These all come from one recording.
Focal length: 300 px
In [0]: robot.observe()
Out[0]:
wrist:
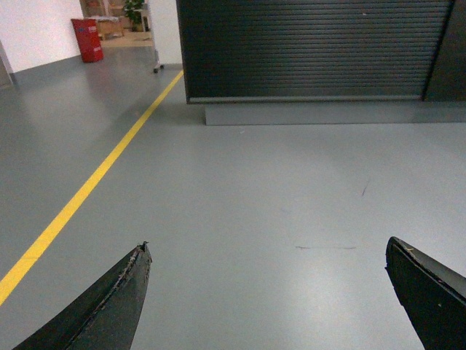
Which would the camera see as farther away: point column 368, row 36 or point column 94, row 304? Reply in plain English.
Point column 368, row 36, by depth.
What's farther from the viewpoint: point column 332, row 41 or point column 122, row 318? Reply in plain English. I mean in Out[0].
Point column 332, row 41, I'd say.
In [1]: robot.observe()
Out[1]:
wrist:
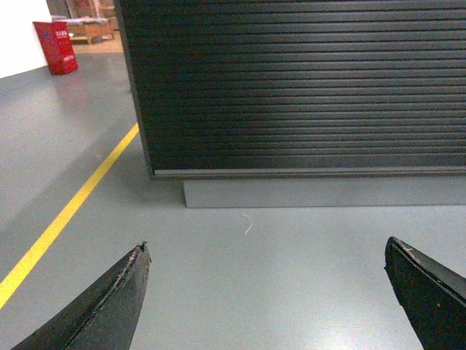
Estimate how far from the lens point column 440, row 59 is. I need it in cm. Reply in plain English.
75.1 centimeters from the camera.
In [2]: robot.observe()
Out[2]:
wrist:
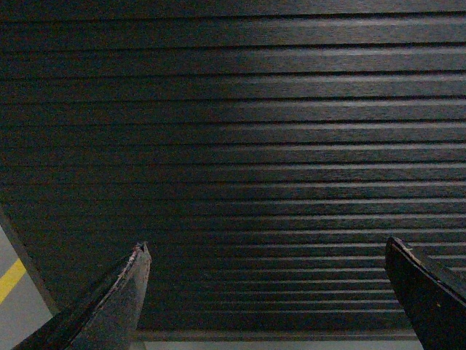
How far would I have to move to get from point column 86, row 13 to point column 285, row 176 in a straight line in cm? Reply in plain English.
They're about 23.6 centimeters apart.
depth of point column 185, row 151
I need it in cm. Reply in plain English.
Its depth is about 30.3 centimeters.
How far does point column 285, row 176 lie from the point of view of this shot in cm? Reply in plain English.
Approximately 32.0 centimeters.
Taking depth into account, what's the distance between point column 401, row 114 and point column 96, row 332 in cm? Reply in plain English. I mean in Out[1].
About 93.1 centimeters.
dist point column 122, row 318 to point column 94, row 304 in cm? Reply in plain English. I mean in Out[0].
That's roughly 1.3 centimeters.
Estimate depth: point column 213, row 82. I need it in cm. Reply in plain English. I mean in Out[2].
Approximately 26.9 centimeters.
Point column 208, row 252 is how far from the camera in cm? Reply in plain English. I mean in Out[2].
It's about 37.7 centimeters away.
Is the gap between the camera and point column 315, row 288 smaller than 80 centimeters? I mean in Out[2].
yes
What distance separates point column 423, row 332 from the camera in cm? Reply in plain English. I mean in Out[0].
About 8.3 centimeters from the camera.
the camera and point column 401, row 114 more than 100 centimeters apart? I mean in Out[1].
no
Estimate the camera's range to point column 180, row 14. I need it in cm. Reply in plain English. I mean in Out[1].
Approximately 70.6 centimeters.
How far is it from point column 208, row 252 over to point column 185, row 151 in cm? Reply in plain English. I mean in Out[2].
Roughly 14.5 centimeters.
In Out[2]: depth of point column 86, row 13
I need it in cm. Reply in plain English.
I'd estimate 24.2 centimeters.
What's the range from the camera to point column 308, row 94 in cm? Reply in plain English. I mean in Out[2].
Its depth is about 27.4 centimeters.
